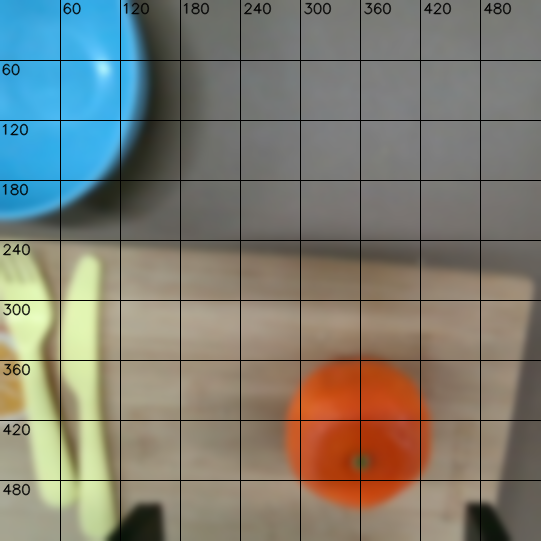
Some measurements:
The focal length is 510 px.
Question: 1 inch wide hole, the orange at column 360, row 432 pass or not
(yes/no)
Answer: No

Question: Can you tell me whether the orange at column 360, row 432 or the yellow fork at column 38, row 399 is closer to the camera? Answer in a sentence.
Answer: That would be the orange.

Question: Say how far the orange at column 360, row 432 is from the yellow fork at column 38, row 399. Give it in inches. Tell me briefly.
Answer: Just about 7.3 inches.

